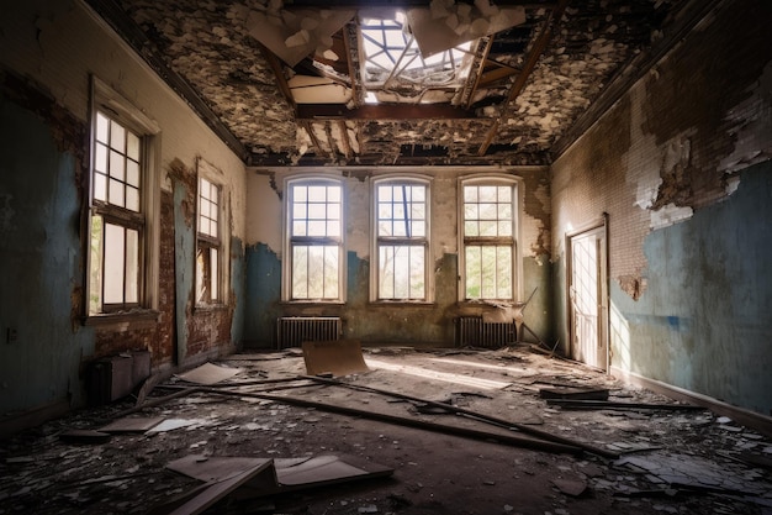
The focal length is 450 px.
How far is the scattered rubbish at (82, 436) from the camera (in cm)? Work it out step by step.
Opposite edges: (58, 436), (110, 436)
Actual span ≈ 35.2 cm
Span in the image = 110 - 58 = 52 px
Distance = focal length · actual span / span in the image = 450 · 35.2 / 52 = 304.6 cm
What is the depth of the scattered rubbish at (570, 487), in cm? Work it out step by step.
Opposite edges: (553, 485), (588, 488)
Actual span ≈ 18.3 cm
Span in the image = √((588 - 553)² + (488 - 485)²) = 35 px
Distance = focal length · actual span / span in the image = 450 · 18.3 / 35 = 235.3 cm
